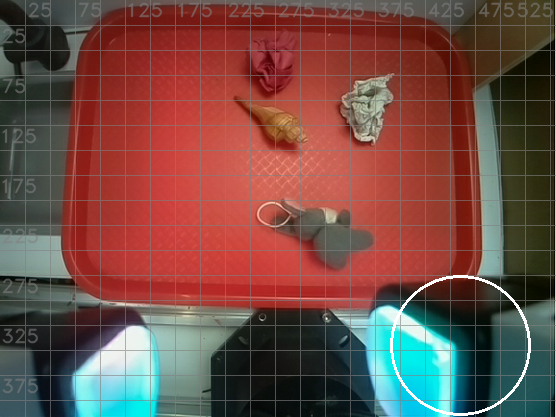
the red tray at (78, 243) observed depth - 263 millimeters
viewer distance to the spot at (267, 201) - 277 millimeters
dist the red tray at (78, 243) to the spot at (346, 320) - 263 millimeters
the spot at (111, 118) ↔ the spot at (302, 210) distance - 210 millimeters
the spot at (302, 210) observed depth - 255 millimeters
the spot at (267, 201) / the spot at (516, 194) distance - 253 millimeters
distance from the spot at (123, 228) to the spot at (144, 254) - 32 millimeters
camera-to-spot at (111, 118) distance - 279 millimeters
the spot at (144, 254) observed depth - 269 millimeters
